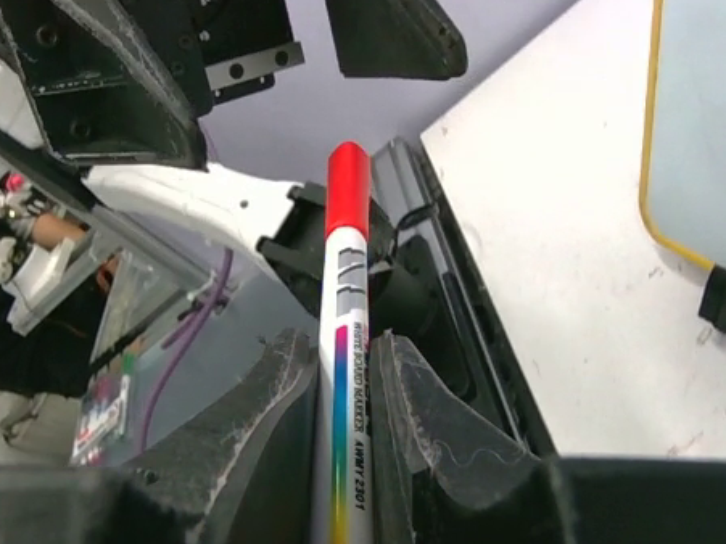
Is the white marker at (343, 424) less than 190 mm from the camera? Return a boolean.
True
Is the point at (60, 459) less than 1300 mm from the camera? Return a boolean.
False
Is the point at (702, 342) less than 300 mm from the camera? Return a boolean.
False
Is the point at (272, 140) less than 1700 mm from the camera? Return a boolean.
True
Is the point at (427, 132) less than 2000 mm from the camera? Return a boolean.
True
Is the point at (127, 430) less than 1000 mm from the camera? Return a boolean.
True
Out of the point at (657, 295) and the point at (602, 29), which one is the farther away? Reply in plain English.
the point at (602, 29)
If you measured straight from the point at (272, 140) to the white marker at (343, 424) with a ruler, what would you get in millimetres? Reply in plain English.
Roughly 694 mm.
